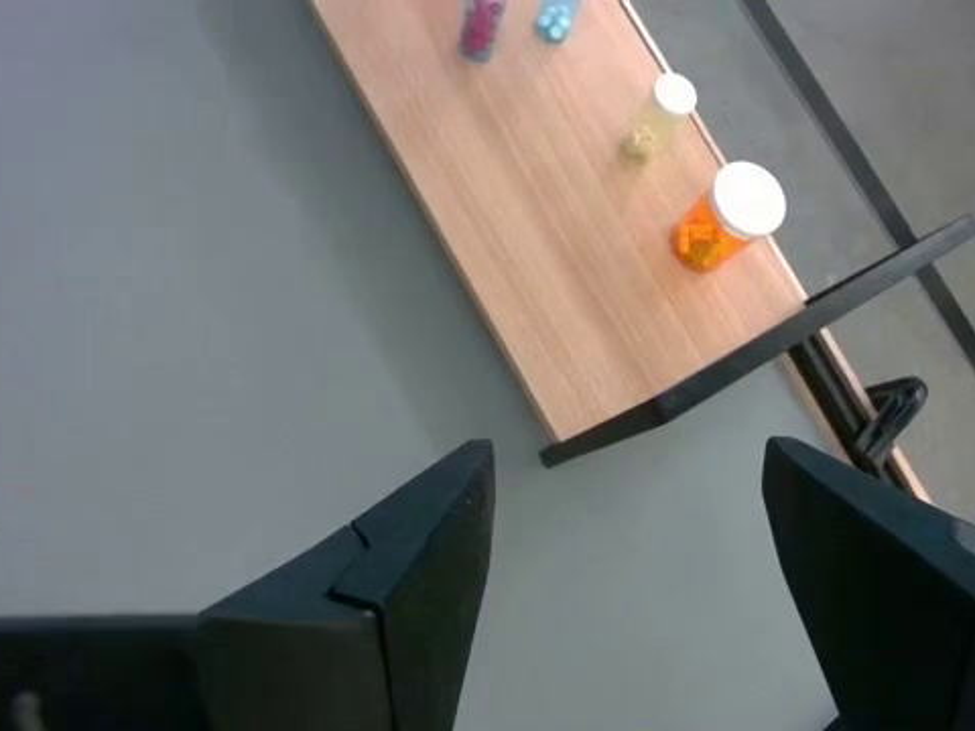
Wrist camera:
Horizontal alignment with the orange bottle at (734, 216) requires moving which way, left or right? Return JSON.
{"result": "right"}
How far is the pale yellow bottle at (671, 104) displaced vertically from the end effector's aim, in the end effector frame (cm)? Return JSON. Positive means down.
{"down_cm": -6.1}
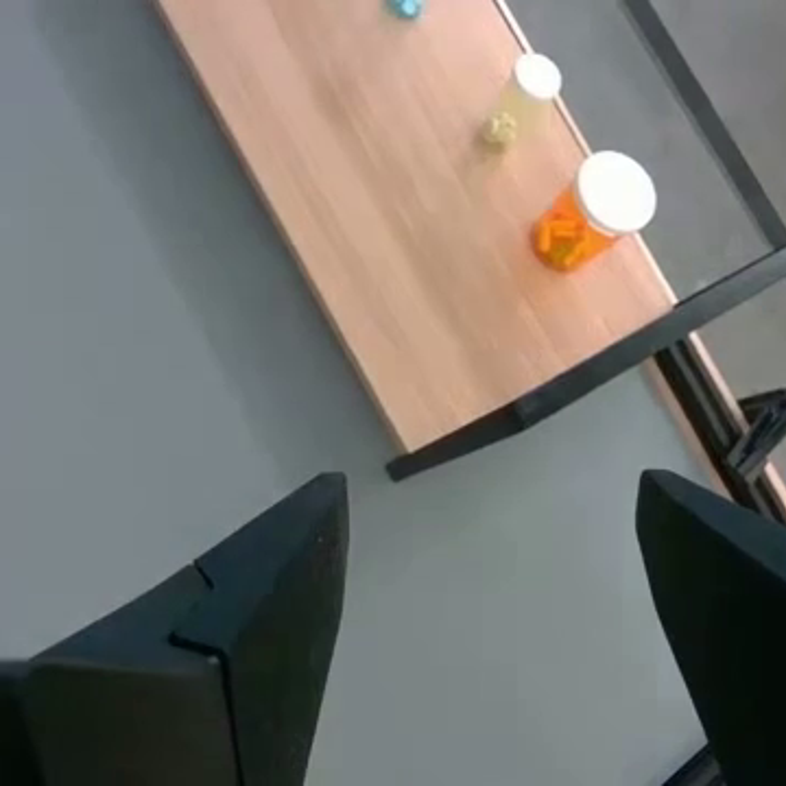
Horizontal alignment with the smaller pale bottle at (531, 86) requires moving which way, left or right? Return JSON.
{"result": "right"}
How far is the smaller pale bottle at (531, 86) displaced vertically from the end effector's aim, in the end effector frame (cm)? Return JSON. Count down as positive.
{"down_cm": -7.3}
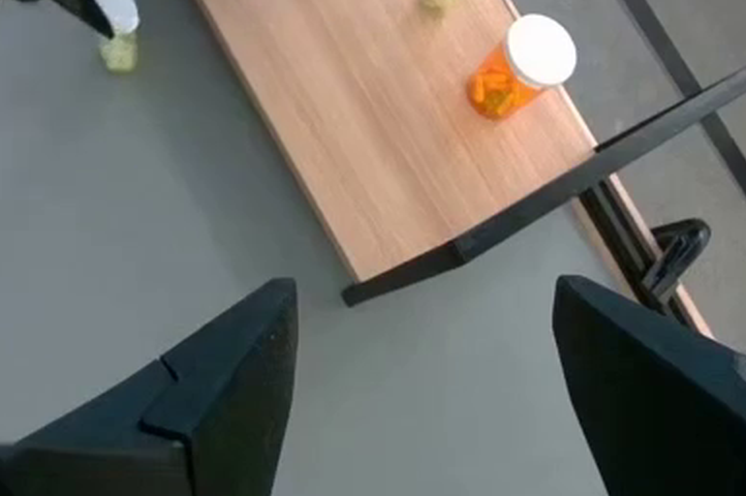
Horizontal alignment with the pale yellow bottle at (117, 2) requires moving which way, left or right? Return JSON.
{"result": "left"}
How far is the pale yellow bottle at (117, 2) displaced vertically from the end effector's aim, in the end effector frame (cm)? Return JSON. Use signs: + is down.
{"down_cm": -3.8}
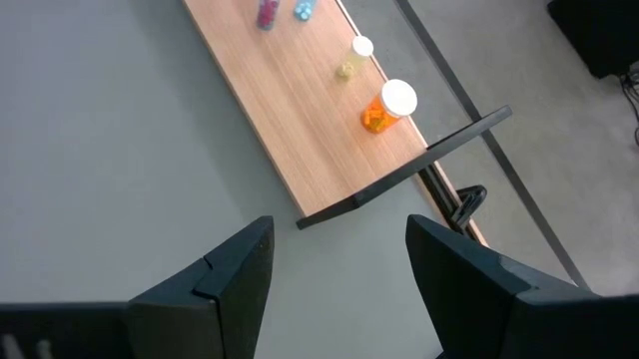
Horizontal alignment with the pale yellow bottle at (360, 51) requires moving which way, left or right? Return JSON.
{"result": "right"}
How far is the pale yellow bottle at (360, 51) displaced vertically from the end effector's aim, in the end effector frame (cm)? Return JSON. Count down as positive.
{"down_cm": -6.1}
